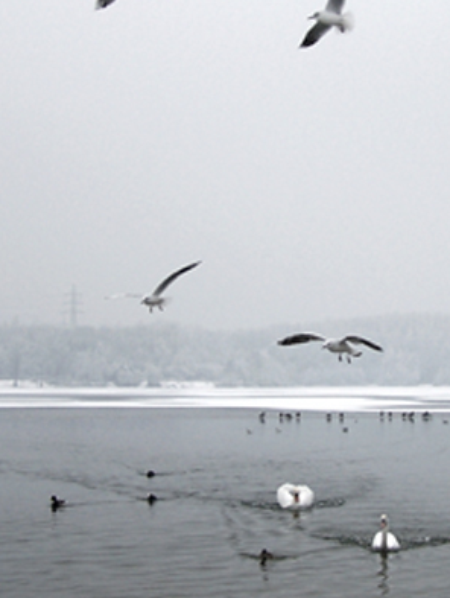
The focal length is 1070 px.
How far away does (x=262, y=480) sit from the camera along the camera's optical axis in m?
28.3

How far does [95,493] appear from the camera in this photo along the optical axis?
2649cm

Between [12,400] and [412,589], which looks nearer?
[412,589]

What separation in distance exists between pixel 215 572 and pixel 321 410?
47775mm

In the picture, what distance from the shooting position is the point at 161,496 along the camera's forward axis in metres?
25.5

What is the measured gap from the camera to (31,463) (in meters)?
33.4

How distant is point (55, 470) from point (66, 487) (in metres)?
3.87

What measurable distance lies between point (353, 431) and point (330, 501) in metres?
22.2

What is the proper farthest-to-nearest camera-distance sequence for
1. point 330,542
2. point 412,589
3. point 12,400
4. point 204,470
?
point 12,400
point 204,470
point 330,542
point 412,589

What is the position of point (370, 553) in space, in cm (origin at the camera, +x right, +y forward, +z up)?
(250, 1844, -437)

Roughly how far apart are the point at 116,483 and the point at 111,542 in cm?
840

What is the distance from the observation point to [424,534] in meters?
20.0

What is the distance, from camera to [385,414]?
57352mm

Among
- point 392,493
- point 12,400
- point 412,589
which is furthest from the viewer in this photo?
point 12,400

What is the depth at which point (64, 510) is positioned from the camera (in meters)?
23.7

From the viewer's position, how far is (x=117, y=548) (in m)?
19.3

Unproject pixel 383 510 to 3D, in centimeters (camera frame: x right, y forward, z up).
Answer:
(341, 2293, -453)

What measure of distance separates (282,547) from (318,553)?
27.1 inches

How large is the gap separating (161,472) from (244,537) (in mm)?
10492

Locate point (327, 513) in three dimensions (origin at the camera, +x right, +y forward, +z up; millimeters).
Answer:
(2189, 22832, -4558)

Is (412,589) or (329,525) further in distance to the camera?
(329,525)

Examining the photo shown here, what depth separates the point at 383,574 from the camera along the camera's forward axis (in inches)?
659
